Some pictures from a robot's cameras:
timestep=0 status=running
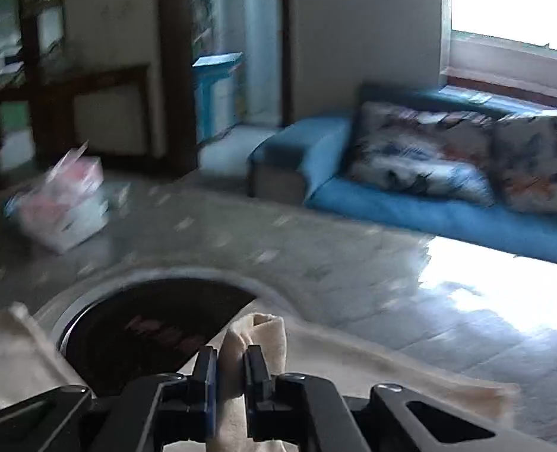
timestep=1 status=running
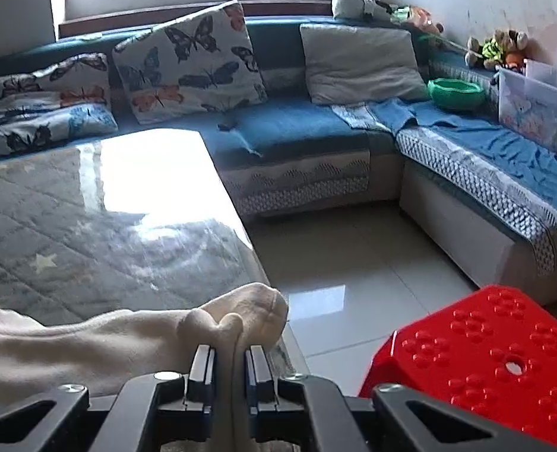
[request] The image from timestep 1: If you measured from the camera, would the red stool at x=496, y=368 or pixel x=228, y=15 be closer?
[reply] the red stool at x=496, y=368
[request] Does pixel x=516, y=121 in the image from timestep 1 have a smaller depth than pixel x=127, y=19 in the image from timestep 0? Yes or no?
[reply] yes
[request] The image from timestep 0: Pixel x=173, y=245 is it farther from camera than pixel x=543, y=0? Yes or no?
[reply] no
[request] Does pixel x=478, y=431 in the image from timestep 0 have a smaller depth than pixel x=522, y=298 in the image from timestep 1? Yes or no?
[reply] yes
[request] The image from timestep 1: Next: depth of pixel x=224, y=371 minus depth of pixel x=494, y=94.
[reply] -155.0 centimeters
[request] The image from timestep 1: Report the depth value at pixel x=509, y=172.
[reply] 122.7 centimeters
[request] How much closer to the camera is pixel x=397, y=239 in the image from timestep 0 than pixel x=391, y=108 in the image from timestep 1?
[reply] 110.4 centimeters
